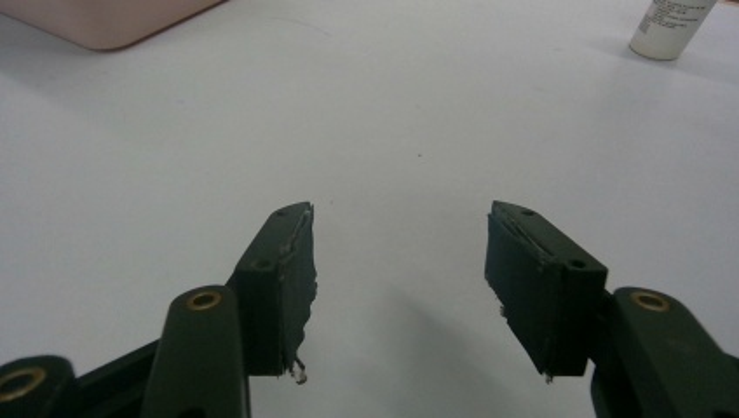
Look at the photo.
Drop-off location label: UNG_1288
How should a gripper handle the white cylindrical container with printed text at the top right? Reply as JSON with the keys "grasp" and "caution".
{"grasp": "close the jaws gently on opposite sides of its body", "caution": "keep it upright and avoid squeezing hard"}
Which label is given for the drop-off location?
The drop-off location label is UNG_1288.
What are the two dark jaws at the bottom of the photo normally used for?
They are gripper fingers, normally used to grasp and hold objects.
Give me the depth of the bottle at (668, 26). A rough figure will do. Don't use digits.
Two hundred thirty millimetres.
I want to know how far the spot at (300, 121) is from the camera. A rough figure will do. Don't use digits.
Two hundred one millimetres.
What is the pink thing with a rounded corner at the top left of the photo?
It looks like part of a pink bin or tray, mostly cut off by the edge of the photo.
